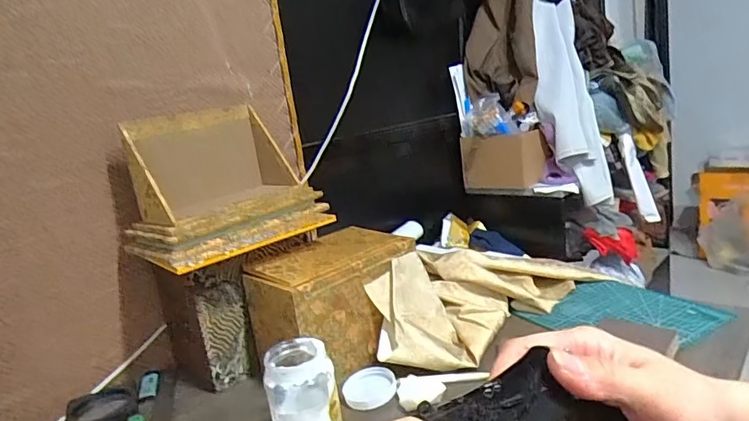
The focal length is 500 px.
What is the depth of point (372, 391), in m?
0.671
